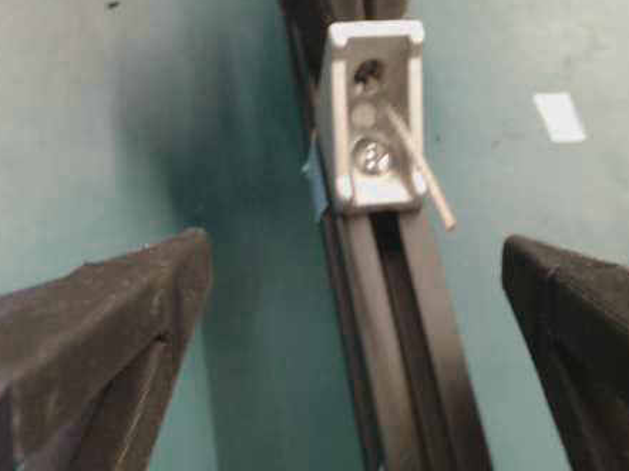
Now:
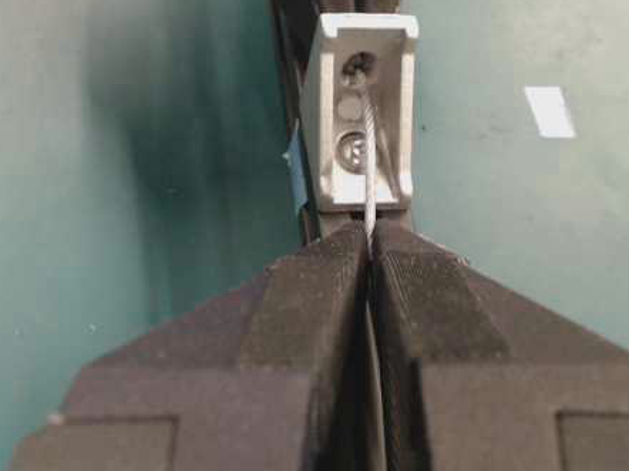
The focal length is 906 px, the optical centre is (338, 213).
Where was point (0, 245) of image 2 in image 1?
[41, 266]
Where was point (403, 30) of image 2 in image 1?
[408, 36]
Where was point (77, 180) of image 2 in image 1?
[111, 203]
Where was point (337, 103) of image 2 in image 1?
[351, 110]
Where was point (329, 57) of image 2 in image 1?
[340, 66]
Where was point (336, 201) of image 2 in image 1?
[354, 204]
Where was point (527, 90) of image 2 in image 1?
[537, 97]
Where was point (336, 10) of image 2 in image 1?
[346, 20]
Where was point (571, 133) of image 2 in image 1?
[582, 136]
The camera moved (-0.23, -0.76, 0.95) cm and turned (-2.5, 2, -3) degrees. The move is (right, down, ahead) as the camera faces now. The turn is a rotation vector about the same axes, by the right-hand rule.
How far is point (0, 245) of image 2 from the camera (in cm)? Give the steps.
Same point in image 1: (41, 266)
Lens distortion: small
Corrected for the turn = (41, 266) rotated by (2.5, -2, 3) degrees = (5, 210)
Disparity in y = 210 − 245 = -35 px
Pixels from centre = 210 − 213 = -3 px
Depth = (focal length × move down − pixels from centre × move ahead) / disparity = (906 × (-0.76) − (-3) × 0.95) / (-35) = (-688.56 − (-2.85)) / (-35) = -685.71 / (-35) = 19.6 cm
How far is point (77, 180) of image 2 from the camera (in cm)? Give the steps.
Same point in image 1: (111, 203)
Lens distortion: small
Corrected for the turn = (111, 203) rotated by (2.5, -2, 3) degrees = (79, 150)
Disparity in y = 150 − 180 = -30 px
Pixels from centre = 150 − 213 = -63 px
Depth = (focal length × move down − pixels from centre × move ahead) / disparity = (906 × (-0.76) − (-63) × 0.95) / (-30) = (-688.56 − (-59.85)) / (-30) = -628.71 / (-30) = 21.0 cm
